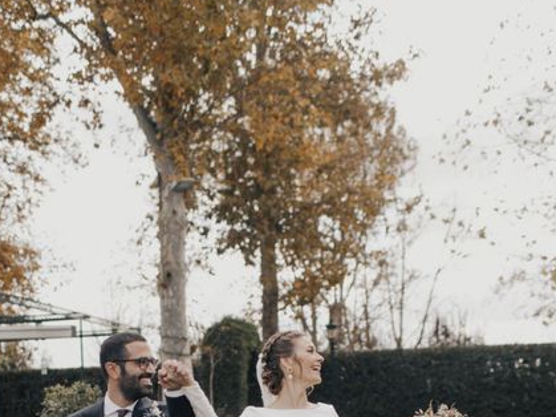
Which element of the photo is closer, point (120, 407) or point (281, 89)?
point (120, 407)

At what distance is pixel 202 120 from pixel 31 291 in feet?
39.8

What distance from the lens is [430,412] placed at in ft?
23.9

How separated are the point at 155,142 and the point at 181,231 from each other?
1926 millimetres

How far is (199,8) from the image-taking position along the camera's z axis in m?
24.1

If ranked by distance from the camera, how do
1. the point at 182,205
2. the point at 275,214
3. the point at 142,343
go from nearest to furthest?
the point at 142,343, the point at 182,205, the point at 275,214

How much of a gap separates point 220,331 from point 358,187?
5.02 metres

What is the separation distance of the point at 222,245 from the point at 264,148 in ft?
12.7

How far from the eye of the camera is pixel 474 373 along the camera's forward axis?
108ft

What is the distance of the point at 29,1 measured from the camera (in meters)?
26.3

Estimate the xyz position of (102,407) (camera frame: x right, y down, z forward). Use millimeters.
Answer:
(-796, 902, 5858)

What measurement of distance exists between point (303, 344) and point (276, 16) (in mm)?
19279

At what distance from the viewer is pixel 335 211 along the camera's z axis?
32.3 m

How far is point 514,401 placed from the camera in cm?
3228

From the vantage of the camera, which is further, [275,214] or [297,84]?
[275,214]

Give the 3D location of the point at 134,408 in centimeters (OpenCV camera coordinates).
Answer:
(-64, 89, 577)

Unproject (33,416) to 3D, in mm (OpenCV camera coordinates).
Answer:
(-6500, 5533, 34234)

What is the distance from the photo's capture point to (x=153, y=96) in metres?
25.6

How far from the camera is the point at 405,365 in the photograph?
33279 mm

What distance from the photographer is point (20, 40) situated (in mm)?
26477

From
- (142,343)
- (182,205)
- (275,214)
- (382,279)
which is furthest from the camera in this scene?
(382,279)

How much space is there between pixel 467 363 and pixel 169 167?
11184mm

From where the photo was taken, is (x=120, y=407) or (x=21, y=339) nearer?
(x=120, y=407)
